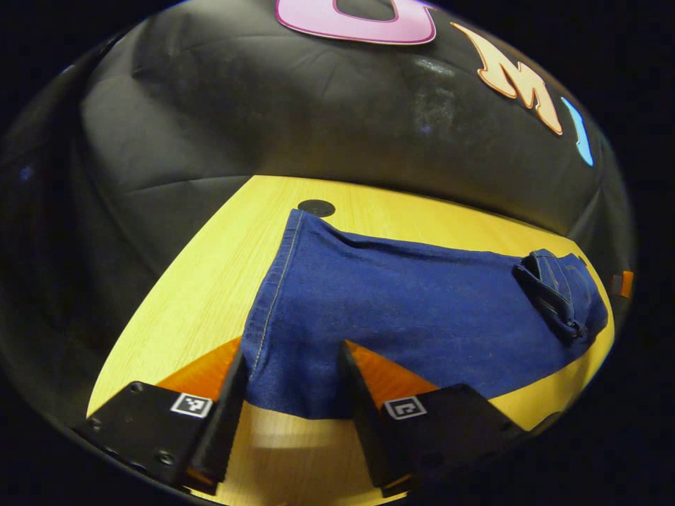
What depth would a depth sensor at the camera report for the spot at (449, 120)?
The estimated depth of the spot at (449, 120) from the camera is 0.298 m.
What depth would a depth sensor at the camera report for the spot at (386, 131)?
The estimated depth of the spot at (386, 131) from the camera is 0.331 m.
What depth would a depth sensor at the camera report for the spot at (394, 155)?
The estimated depth of the spot at (394, 155) from the camera is 0.363 m.
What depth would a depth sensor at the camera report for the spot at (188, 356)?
The estimated depth of the spot at (188, 356) from the camera is 0.113 m.
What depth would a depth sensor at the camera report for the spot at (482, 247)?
The estimated depth of the spot at (482, 247) from the camera is 0.309 m.
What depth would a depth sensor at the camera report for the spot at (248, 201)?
The estimated depth of the spot at (248, 201) from the camera is 0.315 m.
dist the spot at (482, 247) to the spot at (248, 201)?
The estimated distance from the spot at (248, 201) to the spot at (482, 247) is 0.378 m.
